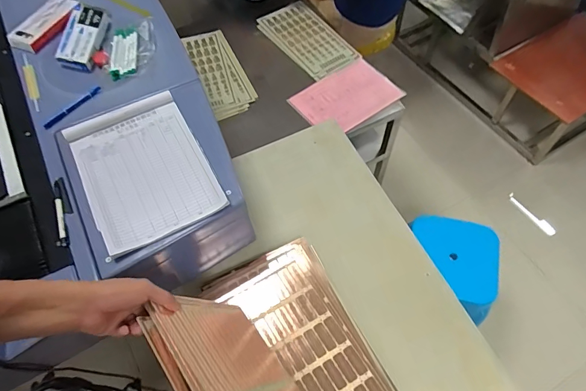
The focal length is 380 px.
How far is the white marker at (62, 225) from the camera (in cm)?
65.8
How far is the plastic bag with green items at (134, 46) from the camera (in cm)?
87.9
